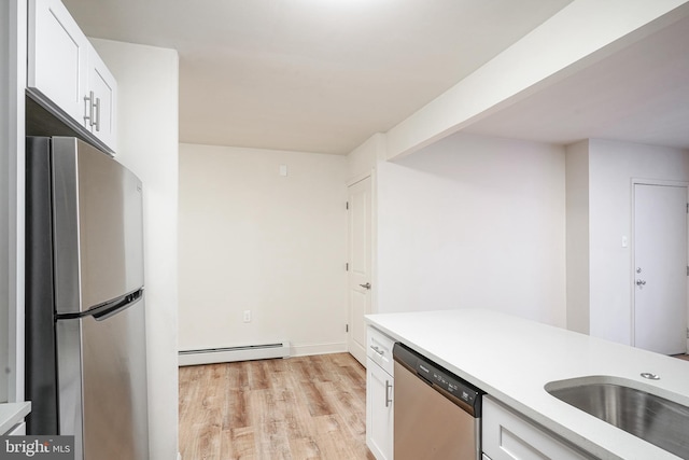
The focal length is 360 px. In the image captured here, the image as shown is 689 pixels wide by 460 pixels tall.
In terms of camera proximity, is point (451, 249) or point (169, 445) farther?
point (451, 249)

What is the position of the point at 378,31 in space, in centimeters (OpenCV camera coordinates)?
(17, -99, 180)

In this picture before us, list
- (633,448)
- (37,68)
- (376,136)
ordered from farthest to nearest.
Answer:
(376,136)
(37,68)
(633,448)

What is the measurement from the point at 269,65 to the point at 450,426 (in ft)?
6.81

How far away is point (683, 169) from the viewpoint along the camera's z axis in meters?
4.18

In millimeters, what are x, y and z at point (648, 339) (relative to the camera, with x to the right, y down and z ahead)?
(3347, 1208, 3982)

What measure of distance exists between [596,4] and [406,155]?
2.02 m

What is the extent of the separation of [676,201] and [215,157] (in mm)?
5264

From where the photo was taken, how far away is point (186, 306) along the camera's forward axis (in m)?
3.91

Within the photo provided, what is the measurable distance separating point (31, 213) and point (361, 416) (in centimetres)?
246

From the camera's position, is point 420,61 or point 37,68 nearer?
point 37,68

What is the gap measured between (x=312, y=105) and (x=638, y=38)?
1999mm

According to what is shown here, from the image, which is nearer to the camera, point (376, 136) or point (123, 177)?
point (123, 177)

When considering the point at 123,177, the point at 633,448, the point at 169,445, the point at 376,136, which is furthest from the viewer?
the point at 376,136

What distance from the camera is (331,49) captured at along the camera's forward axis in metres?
1.97

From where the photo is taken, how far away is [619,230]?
3891mm

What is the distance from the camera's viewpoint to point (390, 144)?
343 cm

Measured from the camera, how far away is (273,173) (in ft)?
13.8

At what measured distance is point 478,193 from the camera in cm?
381

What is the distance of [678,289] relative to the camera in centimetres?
416

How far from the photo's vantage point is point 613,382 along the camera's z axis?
1235 mm

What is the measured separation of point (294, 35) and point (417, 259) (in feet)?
7.78

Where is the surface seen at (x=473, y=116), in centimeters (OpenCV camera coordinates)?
(80, -70, 224)
